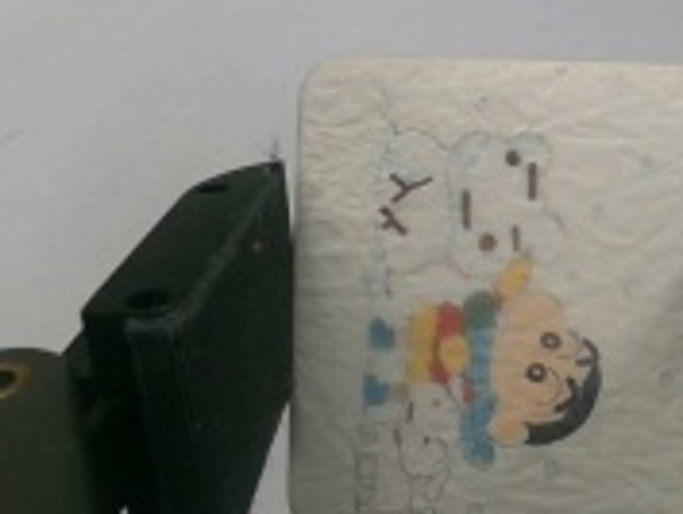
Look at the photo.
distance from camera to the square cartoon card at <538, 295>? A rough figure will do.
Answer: 10 centimeters
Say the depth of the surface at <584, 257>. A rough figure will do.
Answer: 10 centimeters
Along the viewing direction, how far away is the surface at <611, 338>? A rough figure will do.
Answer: 10 centimeters
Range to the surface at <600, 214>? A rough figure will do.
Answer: 10 centimeters
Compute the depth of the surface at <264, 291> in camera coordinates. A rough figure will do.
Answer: 10 centimeters
